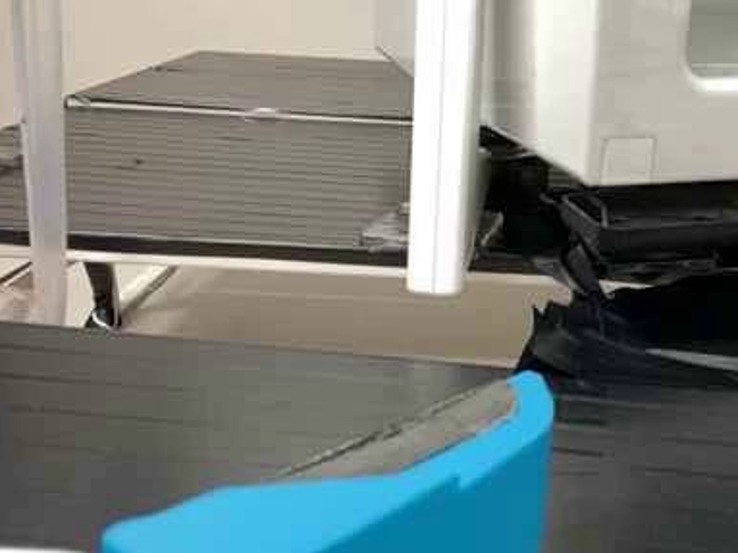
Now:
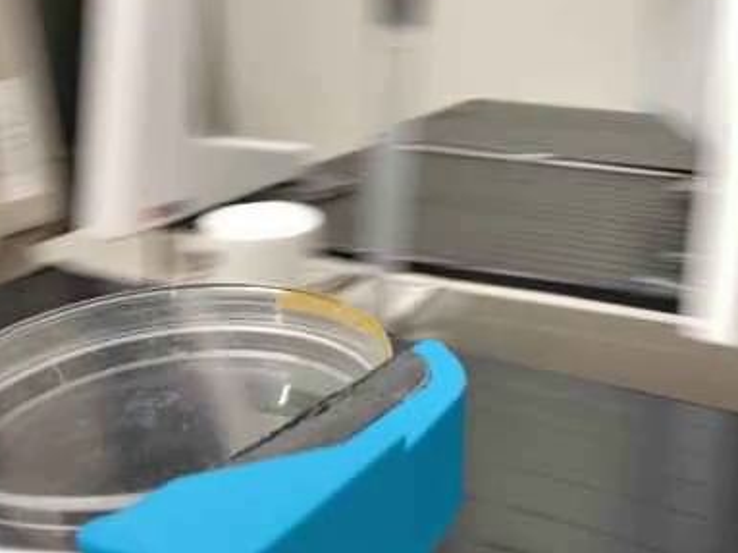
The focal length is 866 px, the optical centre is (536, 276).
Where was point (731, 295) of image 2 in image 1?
[435, 244]
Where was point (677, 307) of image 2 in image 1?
[401, 258]
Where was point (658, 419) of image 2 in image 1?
[366, 377]
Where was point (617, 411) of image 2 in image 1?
[323, 375]
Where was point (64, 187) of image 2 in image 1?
out of view
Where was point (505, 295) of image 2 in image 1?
[213, 263]
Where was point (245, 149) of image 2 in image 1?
out of view
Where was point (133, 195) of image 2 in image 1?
out of view
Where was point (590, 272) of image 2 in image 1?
[309, 230]
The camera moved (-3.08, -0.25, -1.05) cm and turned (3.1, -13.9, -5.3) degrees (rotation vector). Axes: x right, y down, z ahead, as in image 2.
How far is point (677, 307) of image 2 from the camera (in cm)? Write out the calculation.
Match in image 1: (401, 258)
Lens distortion: small
Without the rotation = (401, 258) rotated by (-3.1, 13.9, 5.3) degrees = (612, 302)
Shift in x = 612 − 677 = -65 px
Pixels from centre = 612 − 536 = 76 px
Depth = (focal length × move right − pixels from centre × move ahead) ÷ shift = (866 × (-3.08) − 76 × (-1.05)) ÷ (-65) = (-2667.28 − (-79.8)) ÷ (-65) = -2587.48 ÷ (-65) = 39.8 cm
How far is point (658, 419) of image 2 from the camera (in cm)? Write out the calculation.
Match in image 1: (366, 377)
Lens distortion: small
Without the rotation = (366, 377) rotated by (-3.1, 13.9, 5.3) degrees = (567, 416)
Shift in x = 567 − 658 = -91 px
Pixels from centre = 567 − 536 = 31 px
Depth = (focal length × move right − pixels from centre × move ahead) ÷ shift = (866 × (-3.08) − 31 × (-1.05)) ÷ (-91) = (-2667.28 − (-32.55)) ÷ (-91) = -2634.73 ÷ (-91) = 29.0 cm
